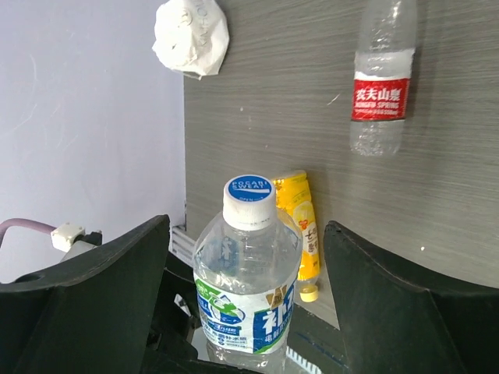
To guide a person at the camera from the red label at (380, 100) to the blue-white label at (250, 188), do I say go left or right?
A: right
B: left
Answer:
B
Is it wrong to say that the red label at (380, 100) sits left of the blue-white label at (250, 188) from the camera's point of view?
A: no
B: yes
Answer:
B
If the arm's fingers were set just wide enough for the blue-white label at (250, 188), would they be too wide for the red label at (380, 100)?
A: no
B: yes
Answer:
A
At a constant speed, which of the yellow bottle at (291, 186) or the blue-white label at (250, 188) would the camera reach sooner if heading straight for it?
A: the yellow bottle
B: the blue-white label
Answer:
B
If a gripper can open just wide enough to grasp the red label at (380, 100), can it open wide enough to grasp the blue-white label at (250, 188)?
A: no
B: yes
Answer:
B
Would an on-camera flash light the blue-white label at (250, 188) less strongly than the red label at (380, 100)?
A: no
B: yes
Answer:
A
